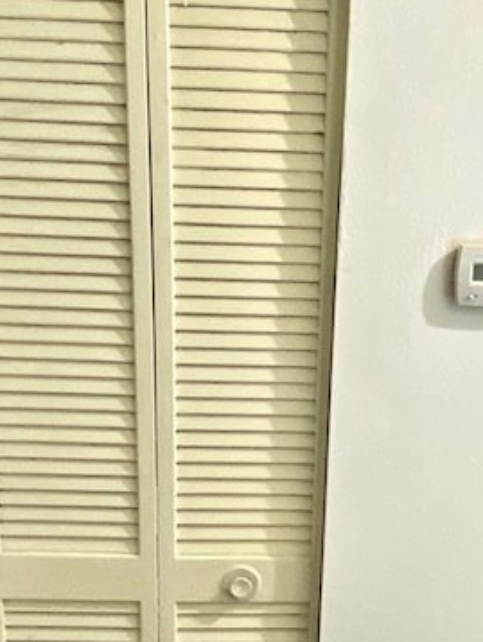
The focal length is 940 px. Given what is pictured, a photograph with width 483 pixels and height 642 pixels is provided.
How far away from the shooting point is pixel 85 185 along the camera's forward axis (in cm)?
132

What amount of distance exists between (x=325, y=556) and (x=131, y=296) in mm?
473

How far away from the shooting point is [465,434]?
1333 mm

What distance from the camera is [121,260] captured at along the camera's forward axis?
4.39 ft

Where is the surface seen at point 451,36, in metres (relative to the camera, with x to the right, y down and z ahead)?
(0.28, -0.37, 1.26)

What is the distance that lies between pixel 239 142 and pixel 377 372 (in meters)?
0.37

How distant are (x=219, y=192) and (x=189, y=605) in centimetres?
62

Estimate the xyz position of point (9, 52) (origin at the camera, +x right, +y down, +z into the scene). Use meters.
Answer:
(-0.30, -0.35, 1.30)

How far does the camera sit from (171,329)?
1.34 m

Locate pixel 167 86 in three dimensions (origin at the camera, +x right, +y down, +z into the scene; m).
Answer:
(-0.10, -0.31, 1.30)

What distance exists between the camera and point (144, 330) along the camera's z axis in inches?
52.9

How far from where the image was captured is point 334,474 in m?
1.34

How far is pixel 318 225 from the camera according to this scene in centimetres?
133

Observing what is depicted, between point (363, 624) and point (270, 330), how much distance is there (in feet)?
1.54

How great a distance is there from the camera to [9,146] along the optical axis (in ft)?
4.34

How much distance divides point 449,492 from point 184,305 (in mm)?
472

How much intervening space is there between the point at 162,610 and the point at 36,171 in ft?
2.20

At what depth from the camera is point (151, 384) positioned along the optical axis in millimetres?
1359
